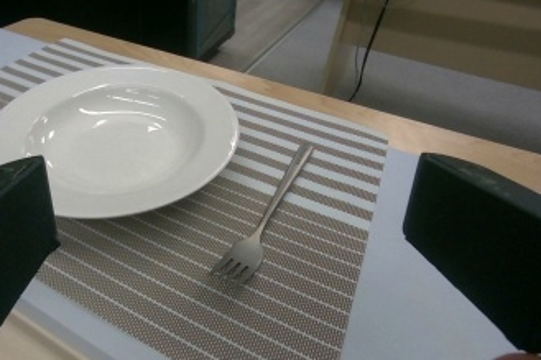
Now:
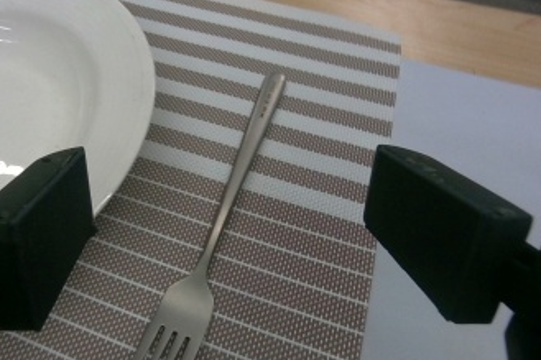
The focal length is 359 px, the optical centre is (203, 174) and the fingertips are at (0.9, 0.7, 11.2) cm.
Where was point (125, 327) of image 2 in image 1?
[206, 259]
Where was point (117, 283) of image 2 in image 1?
[203, 236]
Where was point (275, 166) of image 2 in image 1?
[304, 191]
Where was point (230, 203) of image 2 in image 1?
[275, 206]
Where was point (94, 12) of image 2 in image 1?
[206, 97]
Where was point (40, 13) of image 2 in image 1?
[177, 94]
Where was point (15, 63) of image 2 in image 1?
[155, 117]
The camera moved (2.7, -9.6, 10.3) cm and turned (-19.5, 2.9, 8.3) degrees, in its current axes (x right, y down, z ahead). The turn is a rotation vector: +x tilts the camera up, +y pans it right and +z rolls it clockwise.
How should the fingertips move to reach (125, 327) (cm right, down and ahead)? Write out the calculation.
Same point in image 1: (206, 259)
Lens distortion: small
Without the rotation = (206, 259) rotated by (19.5, -2.9, -8.3) degrees = (191, 136)
Parallax in y = 136 - 327 = -191 px
Pixels from centre = 136 - 174 = -38 px
Depth = (focal length * move down - pixels from centre * move ahead) / parallax = (359 * (-9.6) - (-38) * 10.3) / (-191) = (-3446.4 - (-391.4)) / (-191) = -3055 / (-191) = 16.0 cm
Right of the camera = (x - centre x) * depth / focal length = (125 - 203) * 16.0 / 359 = -3.5 cm
Down from the camera = (y - centre y) * depth / focal length = (327 - 174) * 16.0 / 359 = 6.8 cm
From the fingertips = (right, down, depth) - fingertips = (-3.5, 6.8, 16.0) - (0.9, 0.7, 11.2) = (-4.4, 6.1, 4.8) cm
Between the fingers? no
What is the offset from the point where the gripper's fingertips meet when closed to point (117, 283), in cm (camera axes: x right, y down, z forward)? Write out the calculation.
Same point in image 1: (203, 236)
Lens distortion: small
Without the rotation = (203, 236) rotated by (19.5, -2.9, -8.3) degrees = (185, 114)
Parallax in y = 114 - 283 = -169 px
Pixels from centre = 114 - 174 = -60 px
Depth = (focal length * move down - pixels from centre * move ahead) / parallax = (359 * (-9.6) - (-60) * 10.3) / (-169) = (-3446.4 - (-618)) / (-169) = -2828.4 / (-169) = 16.7 cm
Right of the camera = (x - centre x) * depth / focal length = (117 - 203) * 16.7 / 359 = -4.0 cm
Down from the camera = (y - centre y) * depth / focal length = (283 - 174) * 16.7 / 359 = 5.1 cm
From the fingertips = (right, down, depth) - fingertips = (-4.0, 5.1, 16.7) - (0.9, 0.7, 11.2) = (-4.9, 4.4, 5.5) cm
Between the fingers? no
